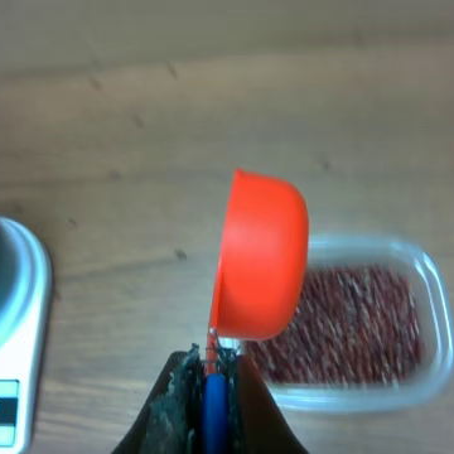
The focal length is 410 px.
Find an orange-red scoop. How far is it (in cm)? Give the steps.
Position in the image: (257, 252)
Edge pixels: (252, 339), (274, 178)
Span in pixels = √((274 - 252)² + (339 - 178)²) = 162 px
Physical span ≈ 5.5 cm
Depth = focal length × physical span / span in pixels = 410 × 5.5 / 162 = 13.9 cm
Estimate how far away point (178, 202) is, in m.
0.42
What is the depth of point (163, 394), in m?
0.07
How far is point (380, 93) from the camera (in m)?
0.43
